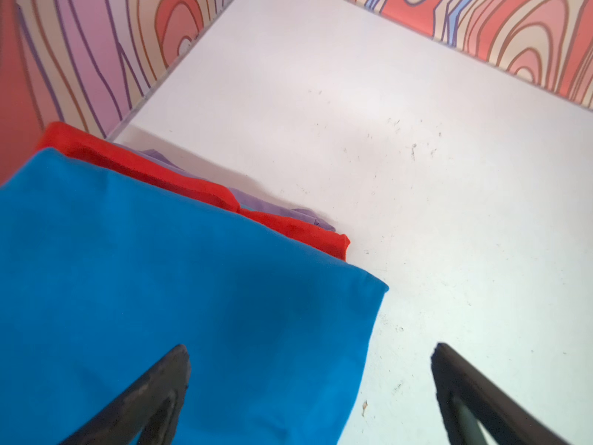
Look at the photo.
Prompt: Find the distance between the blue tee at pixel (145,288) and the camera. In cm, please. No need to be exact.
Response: 15 centimeters.

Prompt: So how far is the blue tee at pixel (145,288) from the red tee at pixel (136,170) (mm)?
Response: 90 millimeters.

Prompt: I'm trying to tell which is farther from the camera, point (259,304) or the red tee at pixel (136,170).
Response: The red tee at pixel (136,170).

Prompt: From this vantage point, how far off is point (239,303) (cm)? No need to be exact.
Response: 15 centimeters.

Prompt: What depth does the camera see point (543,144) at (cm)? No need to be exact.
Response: 33 centimeters.

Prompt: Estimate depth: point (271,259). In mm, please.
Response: 164 millimeters.

